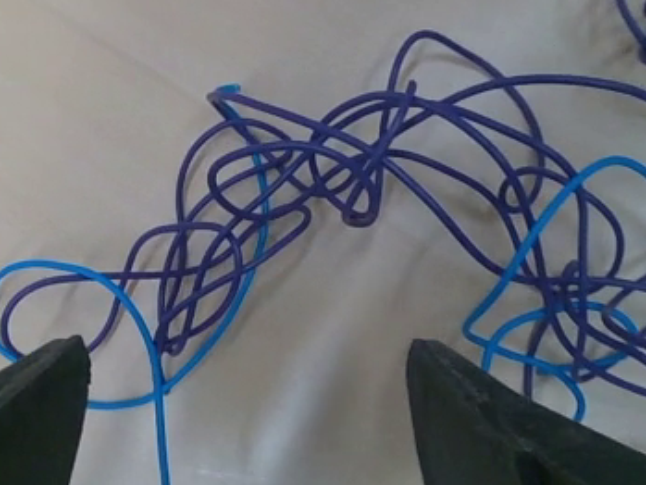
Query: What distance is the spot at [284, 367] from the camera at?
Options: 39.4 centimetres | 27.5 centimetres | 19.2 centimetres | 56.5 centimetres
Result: 19.2 centimetres
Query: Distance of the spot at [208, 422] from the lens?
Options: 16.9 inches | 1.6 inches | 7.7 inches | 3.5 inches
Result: 7.7 inches
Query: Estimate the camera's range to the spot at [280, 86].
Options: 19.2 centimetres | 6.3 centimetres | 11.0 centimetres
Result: 19.2 centimetres
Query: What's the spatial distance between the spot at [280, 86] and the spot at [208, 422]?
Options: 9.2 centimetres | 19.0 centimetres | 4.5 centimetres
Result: 9.2 centimetres
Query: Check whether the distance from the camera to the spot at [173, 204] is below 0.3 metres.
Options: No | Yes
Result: Yes
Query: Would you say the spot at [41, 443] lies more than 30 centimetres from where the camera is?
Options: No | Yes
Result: No
